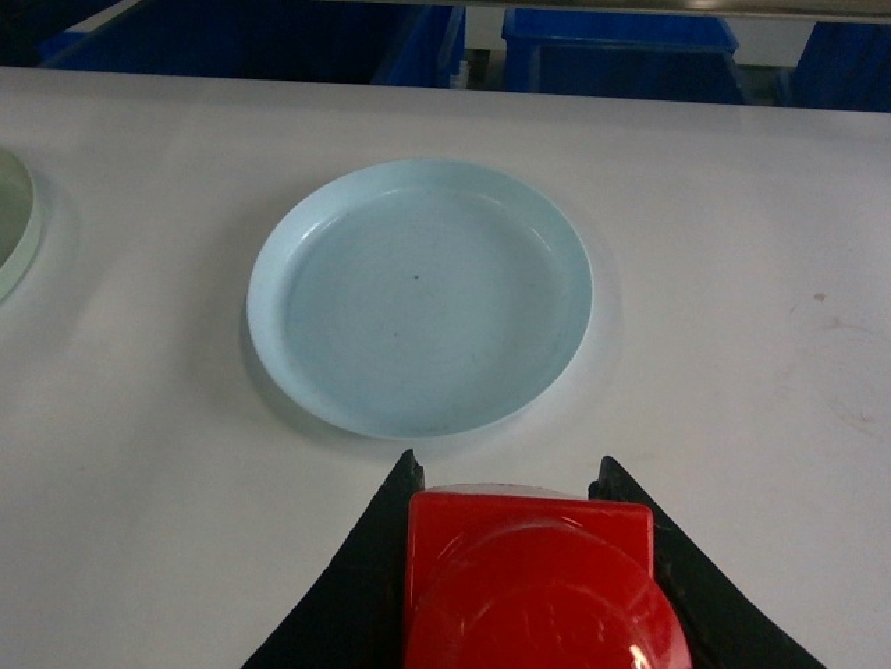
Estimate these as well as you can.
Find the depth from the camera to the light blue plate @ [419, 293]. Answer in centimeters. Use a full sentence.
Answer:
The camera is separated from the light blue plate @ [419, 293] by 31.1 centimeters.
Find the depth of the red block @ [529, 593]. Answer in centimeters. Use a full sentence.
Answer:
The camera is separated from the red block @ [529, 593] by 6.2 centimeters.
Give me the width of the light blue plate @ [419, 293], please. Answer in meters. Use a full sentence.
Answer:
Width-wise, the light blue plate @ [419, 293] comes in at 0.183 meters.
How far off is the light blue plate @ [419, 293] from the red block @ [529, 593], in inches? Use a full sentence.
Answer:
The light blue plate @ [419, 293] lies at a distance from the red block @ [529, 593] of about 10.1 inches.
